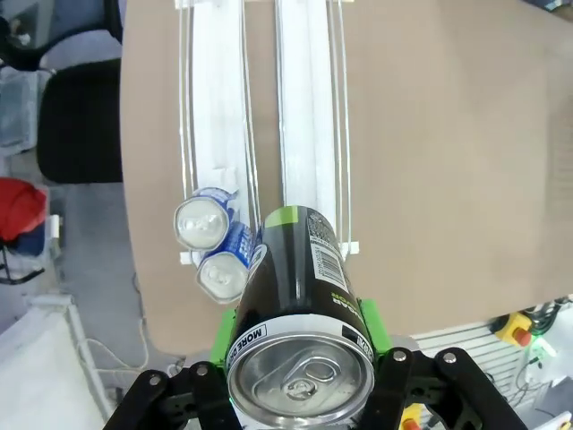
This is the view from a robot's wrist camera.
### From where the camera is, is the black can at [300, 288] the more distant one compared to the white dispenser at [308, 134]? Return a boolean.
False

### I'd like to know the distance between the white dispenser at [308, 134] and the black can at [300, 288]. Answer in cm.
Straight line: 30.8 cm.

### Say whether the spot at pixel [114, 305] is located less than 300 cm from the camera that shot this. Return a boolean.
True

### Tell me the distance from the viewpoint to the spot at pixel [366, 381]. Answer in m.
0.109 m.

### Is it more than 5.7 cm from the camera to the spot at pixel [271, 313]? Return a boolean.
True

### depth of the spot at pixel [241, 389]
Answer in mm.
About 112 mm from the camera.

